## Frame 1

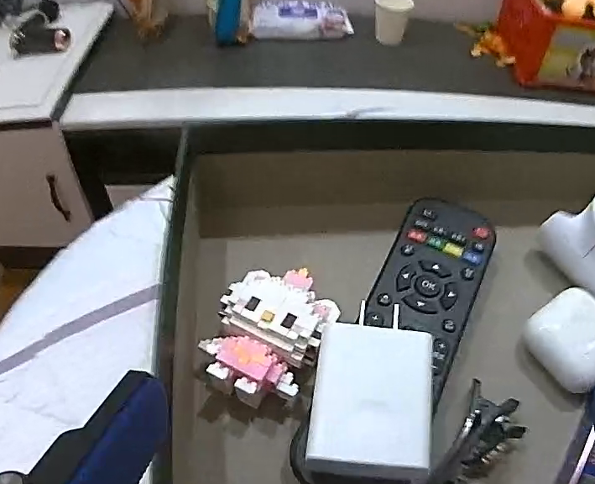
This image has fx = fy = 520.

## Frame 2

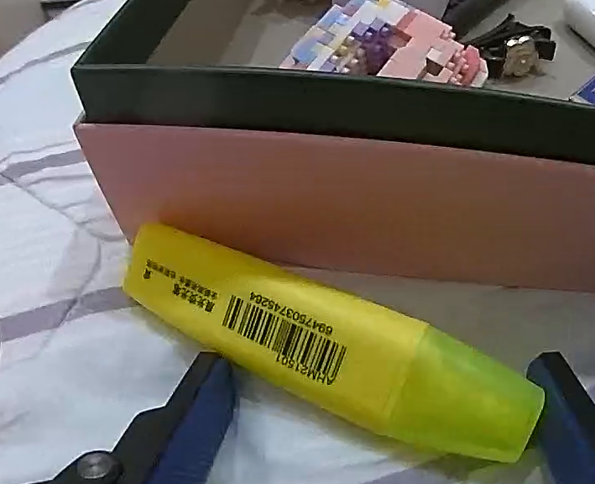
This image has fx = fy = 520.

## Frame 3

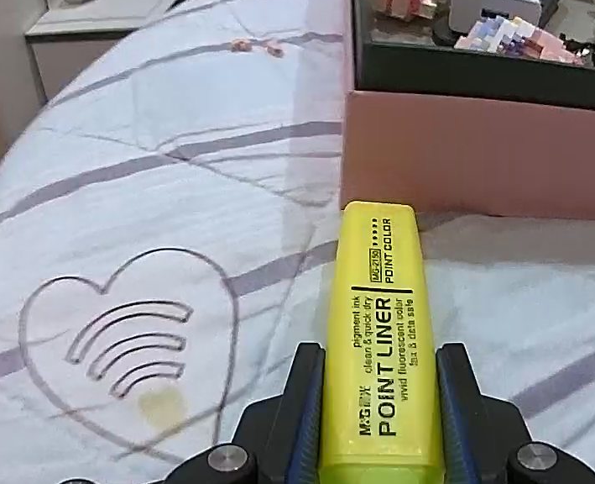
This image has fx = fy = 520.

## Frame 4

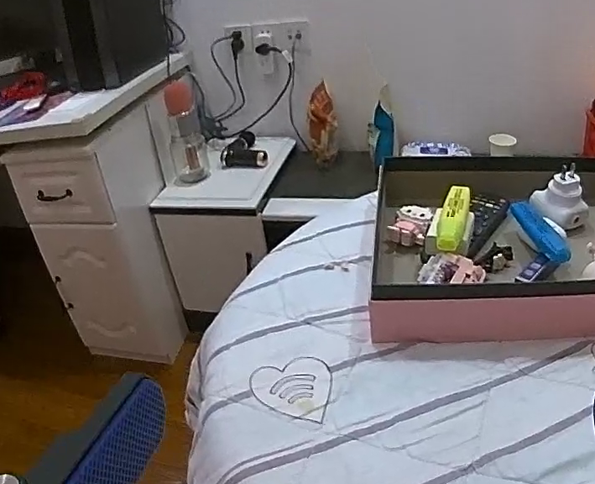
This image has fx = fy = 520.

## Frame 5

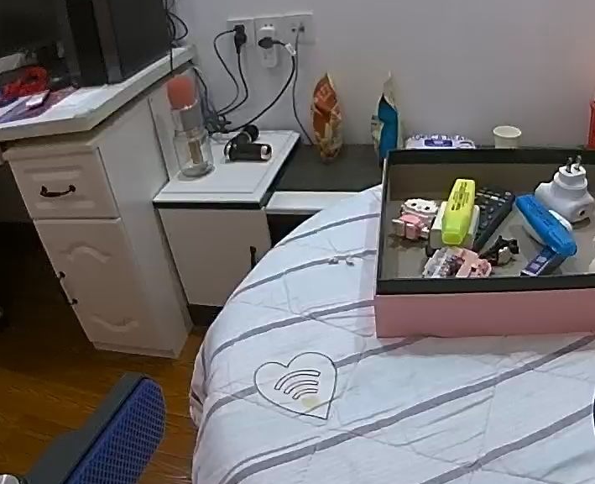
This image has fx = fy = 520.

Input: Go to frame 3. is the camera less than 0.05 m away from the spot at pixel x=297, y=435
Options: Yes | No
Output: No
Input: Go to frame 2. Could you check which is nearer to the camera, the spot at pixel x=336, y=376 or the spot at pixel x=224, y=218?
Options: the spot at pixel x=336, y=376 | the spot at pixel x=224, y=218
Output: the spot at pixel x=336, y=376
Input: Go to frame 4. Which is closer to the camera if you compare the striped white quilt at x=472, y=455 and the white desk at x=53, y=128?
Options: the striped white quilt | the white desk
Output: the striped white quilt
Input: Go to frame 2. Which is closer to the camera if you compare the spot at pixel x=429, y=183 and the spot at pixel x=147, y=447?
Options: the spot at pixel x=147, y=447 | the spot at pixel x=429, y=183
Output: the spot at pixel x=147, y=447
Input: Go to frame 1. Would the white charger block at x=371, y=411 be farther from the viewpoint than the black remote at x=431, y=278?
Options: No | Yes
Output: No
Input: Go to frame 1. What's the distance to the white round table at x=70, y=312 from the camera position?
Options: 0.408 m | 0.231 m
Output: 0.231 m
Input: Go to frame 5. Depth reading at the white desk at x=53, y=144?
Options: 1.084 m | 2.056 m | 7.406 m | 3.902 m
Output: 1.084 m
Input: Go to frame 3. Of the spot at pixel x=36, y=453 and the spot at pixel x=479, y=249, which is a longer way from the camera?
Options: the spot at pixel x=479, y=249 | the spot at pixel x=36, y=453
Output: the spot at pixel x=479, y=249
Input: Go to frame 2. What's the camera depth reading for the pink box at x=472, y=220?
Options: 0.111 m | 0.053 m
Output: 0.111 m
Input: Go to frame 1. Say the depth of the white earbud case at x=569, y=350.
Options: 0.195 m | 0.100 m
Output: 0.195 m
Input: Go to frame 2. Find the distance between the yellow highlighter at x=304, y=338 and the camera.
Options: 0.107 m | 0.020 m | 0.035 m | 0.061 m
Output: 0.107 m
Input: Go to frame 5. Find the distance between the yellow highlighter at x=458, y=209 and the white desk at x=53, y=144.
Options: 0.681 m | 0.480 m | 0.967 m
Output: 0.967 m
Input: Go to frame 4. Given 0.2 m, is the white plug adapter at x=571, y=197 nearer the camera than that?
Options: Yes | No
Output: No
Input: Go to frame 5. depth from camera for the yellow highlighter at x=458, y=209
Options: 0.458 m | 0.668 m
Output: 0.458 m
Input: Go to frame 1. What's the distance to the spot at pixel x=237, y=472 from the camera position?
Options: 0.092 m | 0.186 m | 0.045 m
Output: 0.186 m
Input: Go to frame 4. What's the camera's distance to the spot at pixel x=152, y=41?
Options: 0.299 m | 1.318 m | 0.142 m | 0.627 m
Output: 1.318 m
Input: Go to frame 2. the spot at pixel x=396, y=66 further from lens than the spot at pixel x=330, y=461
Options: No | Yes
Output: Yes
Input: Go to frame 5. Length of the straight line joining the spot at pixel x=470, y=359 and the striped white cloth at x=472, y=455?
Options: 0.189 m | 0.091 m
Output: 0.091 m
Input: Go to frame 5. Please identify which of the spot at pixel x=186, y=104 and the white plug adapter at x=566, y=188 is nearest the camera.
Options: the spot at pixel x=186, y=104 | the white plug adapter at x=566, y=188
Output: the white plug adapter at x=566, y=188
